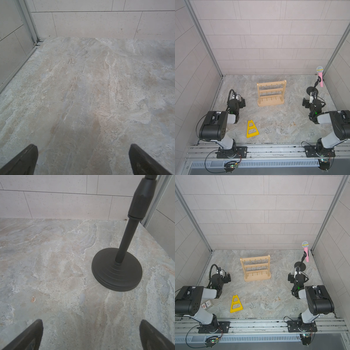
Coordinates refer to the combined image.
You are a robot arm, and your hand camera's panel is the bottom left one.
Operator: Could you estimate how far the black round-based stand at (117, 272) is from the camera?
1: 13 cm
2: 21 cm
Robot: 2
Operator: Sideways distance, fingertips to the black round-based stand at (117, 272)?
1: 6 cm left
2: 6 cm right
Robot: 2
